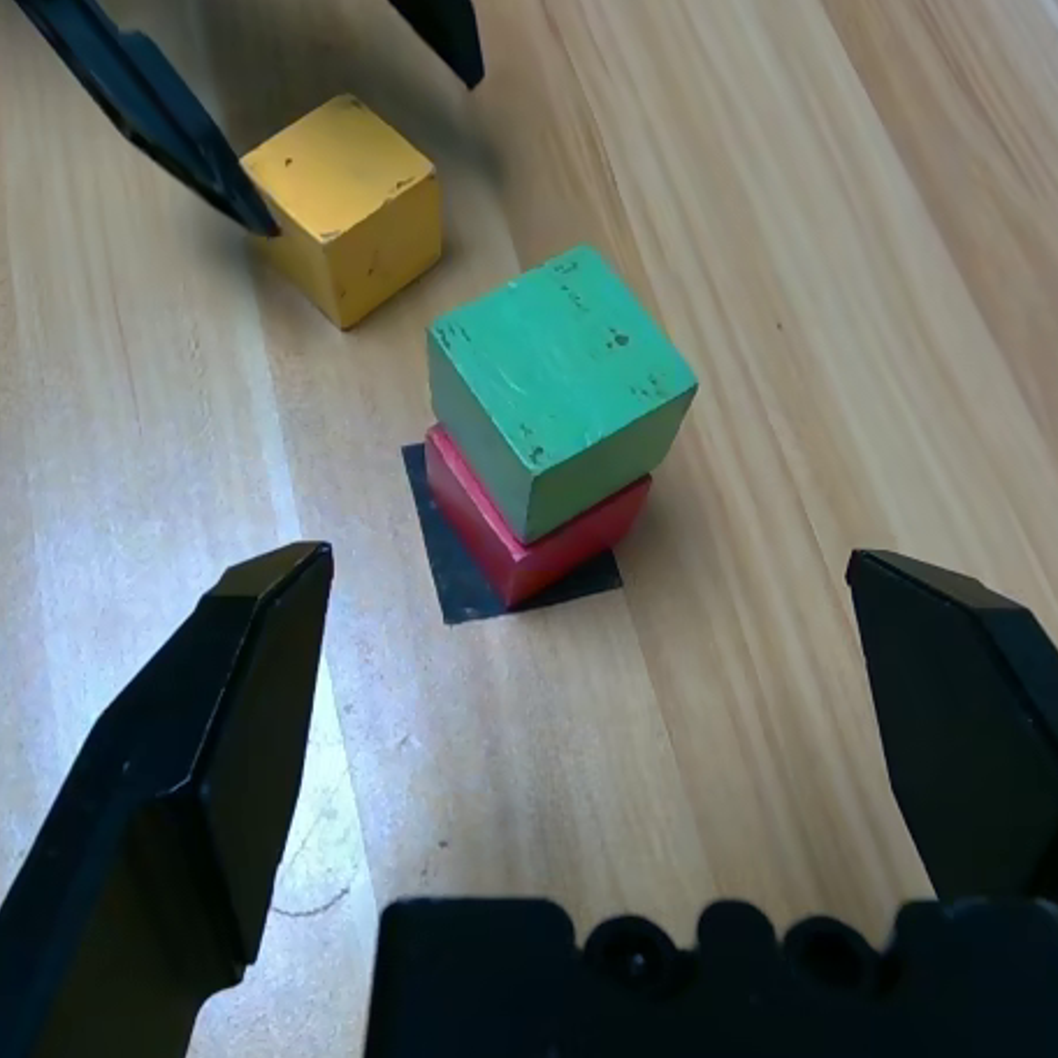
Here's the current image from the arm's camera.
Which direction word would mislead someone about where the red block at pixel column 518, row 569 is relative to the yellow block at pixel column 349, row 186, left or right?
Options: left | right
left
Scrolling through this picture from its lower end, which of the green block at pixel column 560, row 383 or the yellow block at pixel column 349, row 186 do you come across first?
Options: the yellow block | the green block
the green block
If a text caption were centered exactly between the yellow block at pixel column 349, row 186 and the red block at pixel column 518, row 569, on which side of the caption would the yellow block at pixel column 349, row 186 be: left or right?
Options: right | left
left
